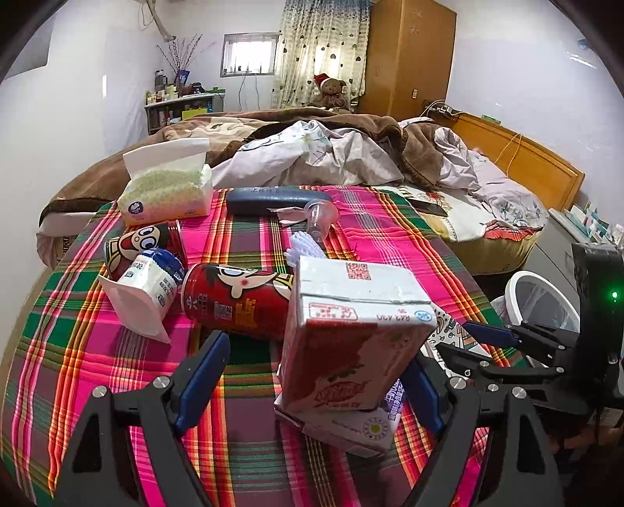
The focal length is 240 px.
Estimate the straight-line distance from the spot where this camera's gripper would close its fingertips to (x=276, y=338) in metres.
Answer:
0.043

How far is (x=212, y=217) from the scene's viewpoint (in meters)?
0.310

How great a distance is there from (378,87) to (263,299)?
2342 millimetres

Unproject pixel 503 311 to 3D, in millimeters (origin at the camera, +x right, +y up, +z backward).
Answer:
(275, -59, -253)

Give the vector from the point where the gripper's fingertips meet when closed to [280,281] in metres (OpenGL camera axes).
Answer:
(-0.019, 0.026, -0.034)

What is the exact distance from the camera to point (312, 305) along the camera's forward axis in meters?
0.074

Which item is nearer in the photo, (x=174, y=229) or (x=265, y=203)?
(x=174, y=229)

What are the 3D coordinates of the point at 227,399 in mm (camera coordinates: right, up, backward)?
(-57, -91, -144)

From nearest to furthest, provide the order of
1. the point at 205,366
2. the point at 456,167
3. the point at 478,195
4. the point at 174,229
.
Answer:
1. the point at 205,366
2. the point at 174,229
3. the point at 456,167
4. the point at 478,195

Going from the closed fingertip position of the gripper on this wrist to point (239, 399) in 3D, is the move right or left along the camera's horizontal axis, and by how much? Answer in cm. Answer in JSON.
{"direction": "left", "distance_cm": 4.8}

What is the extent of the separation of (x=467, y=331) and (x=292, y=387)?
17.8cm

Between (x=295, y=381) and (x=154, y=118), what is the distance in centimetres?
256.7

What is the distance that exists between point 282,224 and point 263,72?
2558 millimetres

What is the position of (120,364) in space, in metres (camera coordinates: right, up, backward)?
(-0.155, -0.079, -0.141)

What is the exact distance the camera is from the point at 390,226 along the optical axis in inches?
13.11

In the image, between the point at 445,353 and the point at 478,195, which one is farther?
the point at 478,195

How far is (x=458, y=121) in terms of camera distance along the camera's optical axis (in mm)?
1321

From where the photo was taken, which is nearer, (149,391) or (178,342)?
(149,391)

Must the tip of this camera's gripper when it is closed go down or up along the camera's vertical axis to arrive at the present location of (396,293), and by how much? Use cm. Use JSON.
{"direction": "up", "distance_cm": 2.6}

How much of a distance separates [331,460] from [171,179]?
35.3cm

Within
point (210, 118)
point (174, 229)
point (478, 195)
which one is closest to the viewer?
point (174, 229)

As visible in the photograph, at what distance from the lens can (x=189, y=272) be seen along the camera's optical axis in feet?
0.537

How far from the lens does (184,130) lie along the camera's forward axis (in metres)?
0.964

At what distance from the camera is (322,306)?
74 millimetres

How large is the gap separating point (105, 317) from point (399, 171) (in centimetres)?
91.0

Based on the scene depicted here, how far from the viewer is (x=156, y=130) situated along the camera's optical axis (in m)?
1.676

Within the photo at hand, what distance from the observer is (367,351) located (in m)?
0.079
